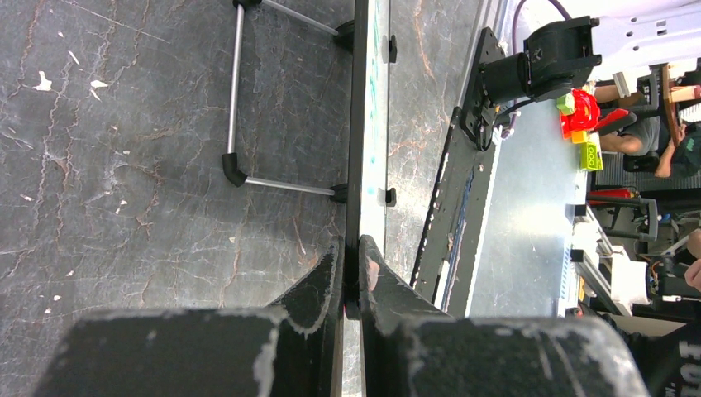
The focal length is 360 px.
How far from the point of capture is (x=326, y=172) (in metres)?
0.330

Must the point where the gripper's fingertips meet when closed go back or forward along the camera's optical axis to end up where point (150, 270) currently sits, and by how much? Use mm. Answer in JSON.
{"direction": "forward", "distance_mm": 77}

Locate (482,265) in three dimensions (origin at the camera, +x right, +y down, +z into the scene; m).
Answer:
(0.181, 0.094, 0.513)

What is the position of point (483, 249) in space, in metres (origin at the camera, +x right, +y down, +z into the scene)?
(0.185, 0.072, 0.519)

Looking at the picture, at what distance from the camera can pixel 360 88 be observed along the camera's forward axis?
141mm

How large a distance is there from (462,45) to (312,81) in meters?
0.303

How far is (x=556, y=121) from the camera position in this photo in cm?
79.0

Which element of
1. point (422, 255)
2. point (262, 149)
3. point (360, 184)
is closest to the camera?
point (360, 184)

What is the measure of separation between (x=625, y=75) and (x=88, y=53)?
5.203 ft

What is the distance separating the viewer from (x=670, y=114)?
285.7 centimetres

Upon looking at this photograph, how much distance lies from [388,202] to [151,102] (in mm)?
213

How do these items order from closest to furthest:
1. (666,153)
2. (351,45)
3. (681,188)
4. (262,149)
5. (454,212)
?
(262,149), (351,45), (454,212), (666,153), (681,188)

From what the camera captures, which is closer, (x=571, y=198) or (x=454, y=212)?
(x=454, y=212)

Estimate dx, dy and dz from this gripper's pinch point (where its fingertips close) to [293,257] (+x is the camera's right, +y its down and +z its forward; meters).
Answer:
(-0.051, 0.030, 0.150)

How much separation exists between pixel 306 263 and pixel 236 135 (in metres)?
0.121

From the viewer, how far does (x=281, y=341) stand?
0.140ft

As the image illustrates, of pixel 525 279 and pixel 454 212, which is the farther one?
pixel 525 279

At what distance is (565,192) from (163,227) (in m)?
0.823

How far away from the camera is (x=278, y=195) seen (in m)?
0.294

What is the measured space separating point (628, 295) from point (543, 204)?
1.607 feet

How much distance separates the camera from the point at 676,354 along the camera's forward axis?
799 mm

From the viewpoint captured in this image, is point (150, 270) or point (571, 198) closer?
point (150, 270)

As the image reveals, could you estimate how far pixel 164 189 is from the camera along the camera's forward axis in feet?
0.770

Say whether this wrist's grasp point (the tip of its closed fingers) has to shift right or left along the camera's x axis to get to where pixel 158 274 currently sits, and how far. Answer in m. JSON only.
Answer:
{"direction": "left", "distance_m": 0.126}

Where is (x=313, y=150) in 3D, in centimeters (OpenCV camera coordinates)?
(-3.8, -4.4, 32.1)

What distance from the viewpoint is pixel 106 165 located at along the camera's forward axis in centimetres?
21.3

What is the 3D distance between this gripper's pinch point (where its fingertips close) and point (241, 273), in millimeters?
150
